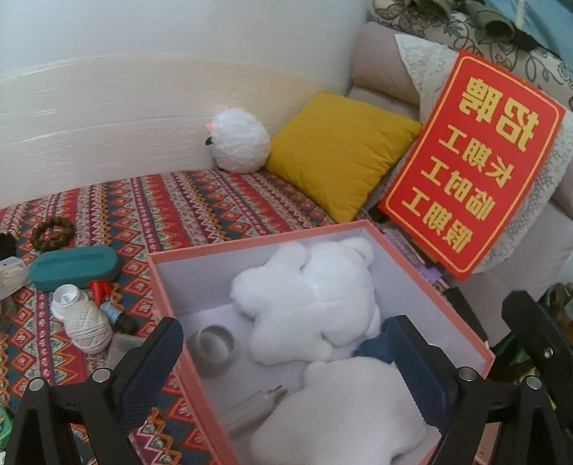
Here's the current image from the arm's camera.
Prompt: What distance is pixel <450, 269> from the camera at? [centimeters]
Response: 56.6 cm

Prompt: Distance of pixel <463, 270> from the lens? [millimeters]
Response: 544 mm

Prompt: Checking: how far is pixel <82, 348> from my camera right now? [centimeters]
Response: 22.7 cm

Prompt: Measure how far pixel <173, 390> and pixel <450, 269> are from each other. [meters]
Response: 0.621 m

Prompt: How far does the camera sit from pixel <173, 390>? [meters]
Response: 0.257 m

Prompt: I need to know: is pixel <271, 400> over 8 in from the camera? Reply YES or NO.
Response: YES

